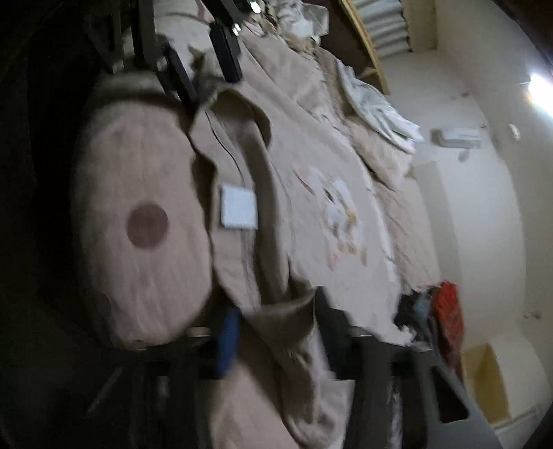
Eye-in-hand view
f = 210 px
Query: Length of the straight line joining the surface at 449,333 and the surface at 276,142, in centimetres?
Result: 67.4 cm
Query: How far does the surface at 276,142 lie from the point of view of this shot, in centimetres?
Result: 20.1 cm
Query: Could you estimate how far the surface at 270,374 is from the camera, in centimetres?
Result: 11.7 cm
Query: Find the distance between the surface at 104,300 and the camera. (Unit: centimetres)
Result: 6.5 cm
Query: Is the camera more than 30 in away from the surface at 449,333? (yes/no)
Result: no
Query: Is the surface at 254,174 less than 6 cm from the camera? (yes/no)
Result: no
